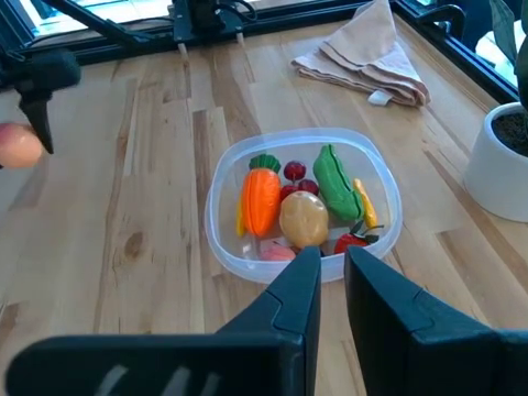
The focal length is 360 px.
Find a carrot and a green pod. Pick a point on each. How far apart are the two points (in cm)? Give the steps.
Carrot: pixel (260, 187), depth ≈ 35.5 cm
Green pod: pixel (341, 197), depth ≈ 34.1 cm
Offset in the image plane ≈ 8.0 cm
Depth offset = 35.5 - 34.1 = 1.4 cm
Distance = √(offset in the image plane² + depth offset²) = √(8.0² + 1.4²) = 8.1 cm
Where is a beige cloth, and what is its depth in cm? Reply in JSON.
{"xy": [358, 61], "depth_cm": 59.2}
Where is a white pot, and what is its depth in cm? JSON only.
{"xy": [521, 187], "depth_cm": 33.1}
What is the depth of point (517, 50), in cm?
27.0
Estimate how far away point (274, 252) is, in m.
0.34
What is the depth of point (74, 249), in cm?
37.1
